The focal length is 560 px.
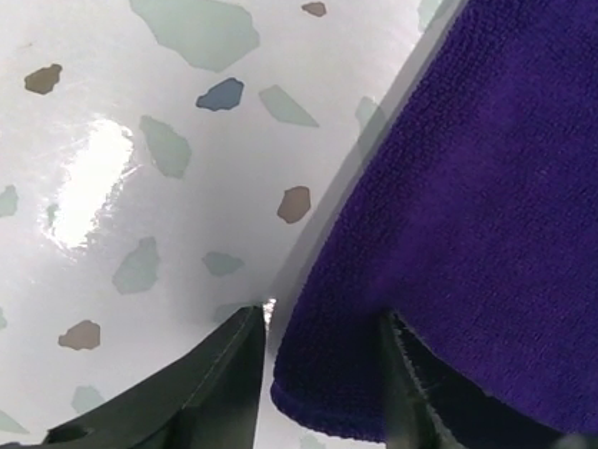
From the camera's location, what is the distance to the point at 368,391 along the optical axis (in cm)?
15.9

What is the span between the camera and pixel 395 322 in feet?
0.423

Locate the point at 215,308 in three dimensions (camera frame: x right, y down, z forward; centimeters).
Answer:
(-2.2, 2.2, 15.1)

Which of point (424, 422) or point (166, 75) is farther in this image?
point (166, 75)

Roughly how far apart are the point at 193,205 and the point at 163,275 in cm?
2.1

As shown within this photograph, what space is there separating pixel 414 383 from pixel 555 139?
80 millimetres

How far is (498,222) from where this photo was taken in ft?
0.470

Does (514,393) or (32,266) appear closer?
(32,266)

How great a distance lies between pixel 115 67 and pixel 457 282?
100mm

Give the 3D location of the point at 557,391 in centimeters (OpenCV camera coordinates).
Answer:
(8.0, 5.2, 16.7)

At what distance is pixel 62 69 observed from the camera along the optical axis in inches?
4.94

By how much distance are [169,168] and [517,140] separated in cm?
8.5

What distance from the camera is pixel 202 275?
0.147 metres

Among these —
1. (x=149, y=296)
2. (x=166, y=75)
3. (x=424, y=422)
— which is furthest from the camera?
(x=149, y=296)

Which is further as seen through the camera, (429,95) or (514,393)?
(514,393)

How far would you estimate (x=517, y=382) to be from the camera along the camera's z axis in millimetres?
163

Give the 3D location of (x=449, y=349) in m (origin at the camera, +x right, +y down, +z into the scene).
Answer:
(0.043, 0.036, 0.156)

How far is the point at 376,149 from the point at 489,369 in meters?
0.075

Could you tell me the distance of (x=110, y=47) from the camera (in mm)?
125

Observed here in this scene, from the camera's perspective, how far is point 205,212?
141 millimetres

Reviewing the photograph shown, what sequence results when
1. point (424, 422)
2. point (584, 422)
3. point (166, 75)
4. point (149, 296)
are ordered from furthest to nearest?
point (584, 422), point (149, 296), point (166, 75), point (424, 422)

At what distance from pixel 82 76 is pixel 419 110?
76 millimetres

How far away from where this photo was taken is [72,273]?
144mm
